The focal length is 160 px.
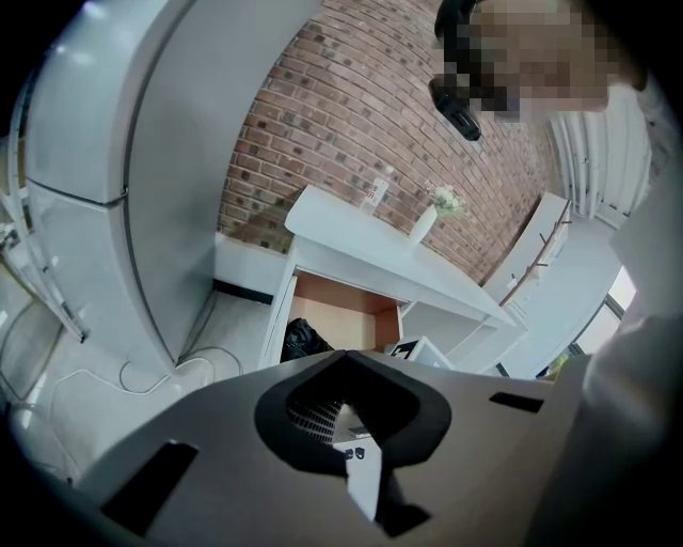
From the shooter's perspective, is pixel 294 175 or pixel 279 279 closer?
pixel 294 175

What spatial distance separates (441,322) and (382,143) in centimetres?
76.7

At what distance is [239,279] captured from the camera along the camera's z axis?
2.596 ft

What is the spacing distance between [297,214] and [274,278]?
2.293 feet

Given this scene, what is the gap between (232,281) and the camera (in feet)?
2.585

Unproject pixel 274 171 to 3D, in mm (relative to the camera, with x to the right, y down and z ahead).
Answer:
(-287, -423, 588)

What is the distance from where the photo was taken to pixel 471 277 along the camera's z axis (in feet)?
4.101

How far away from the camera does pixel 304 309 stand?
38.3 centimetres

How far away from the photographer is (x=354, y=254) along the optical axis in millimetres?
218

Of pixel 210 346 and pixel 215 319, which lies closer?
pixel 210 346

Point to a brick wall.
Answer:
(352,118)

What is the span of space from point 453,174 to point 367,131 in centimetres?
53.2

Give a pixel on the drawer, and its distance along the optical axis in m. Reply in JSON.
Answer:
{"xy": [342, 311], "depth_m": 0.434}

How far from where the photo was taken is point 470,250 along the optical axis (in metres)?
1.056

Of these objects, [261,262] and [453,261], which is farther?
[453,261]

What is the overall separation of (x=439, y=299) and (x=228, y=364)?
0.830 m

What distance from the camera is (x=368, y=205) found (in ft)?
2.093

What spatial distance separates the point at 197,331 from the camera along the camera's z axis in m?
0.567

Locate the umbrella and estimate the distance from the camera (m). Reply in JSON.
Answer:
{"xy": [304, 340], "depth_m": 0.268}

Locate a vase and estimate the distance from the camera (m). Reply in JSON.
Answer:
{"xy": [426, 219], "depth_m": 0.690}

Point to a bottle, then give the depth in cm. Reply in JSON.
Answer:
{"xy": [376, 192], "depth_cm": 60.4}

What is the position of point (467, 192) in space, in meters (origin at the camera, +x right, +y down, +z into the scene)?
(0.770, -0.482, 0.782)
